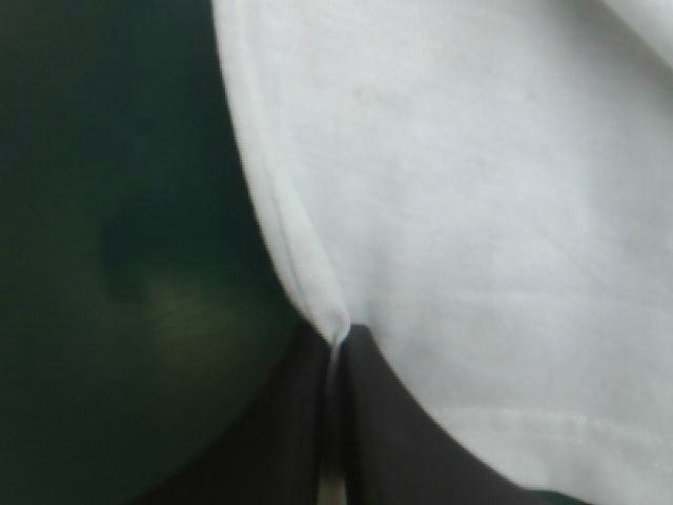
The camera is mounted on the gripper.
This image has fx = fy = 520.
Ranking the spot at pixel (x=58, y=44) and the spot at pixel (x=182, y=456) by depth, the farther comes out as the spot at pixel (x=182, y=456).
Ranking the spot at pixel (x=58, y=487) and the spot at pixel (x=54, y=190) by depth, the farther comes out as the spot at pixel (x=58, y=487).
From the lens, the T-shirt at (x=473, y=210) is about 0.11m away.
The image puts the spot at pixel (x=337, y=284) at a depth of 0.11m.
distance from the spot at pixel (x=54, y=190) to the T-shirt at (x=473, y=210) is roughly 0.09m
